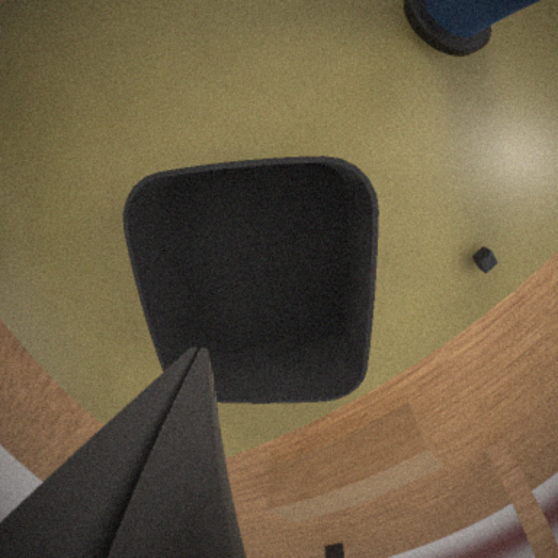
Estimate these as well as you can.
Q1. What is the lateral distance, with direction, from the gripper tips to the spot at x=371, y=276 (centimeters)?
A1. With respect to the gripper tips, the lateral displacement of the spot at x=371, y=276 is 8 centimeters to the right.

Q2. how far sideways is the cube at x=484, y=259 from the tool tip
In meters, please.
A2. The lateral offset of the cube at x=484, y=259 from the gripper fingertips is 0.23 meters to the right.

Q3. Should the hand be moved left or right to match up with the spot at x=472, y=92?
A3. Relative to the gripper, the spot at x=472, y=92 is on the right.

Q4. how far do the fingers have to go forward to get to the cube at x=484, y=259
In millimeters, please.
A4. The fingertips would come level with the cube at x=484, y=259 after a forward move of 157 millimeters.

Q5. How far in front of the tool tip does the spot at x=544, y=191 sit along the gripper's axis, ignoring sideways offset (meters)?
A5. The axial distance from the jaws to the spot at x=544, y=191 is 0.18 meters.

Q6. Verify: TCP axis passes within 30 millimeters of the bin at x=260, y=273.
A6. No

